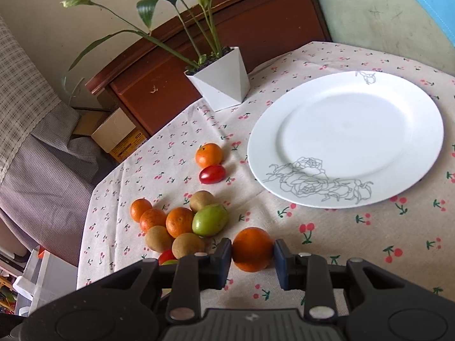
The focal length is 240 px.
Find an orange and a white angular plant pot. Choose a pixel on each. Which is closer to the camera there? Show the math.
Orange: at (252, 246), depth ≈ 13.8 cm
White angular plant pot: at (222, 82), depth ≈ 33.9 cm
Comparison: 13.8 < 33.9
Answer: orange
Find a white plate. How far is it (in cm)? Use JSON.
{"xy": [345, 140], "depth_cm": 21.3}
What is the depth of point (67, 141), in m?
0.44
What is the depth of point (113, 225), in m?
0.30
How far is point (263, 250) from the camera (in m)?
0.14
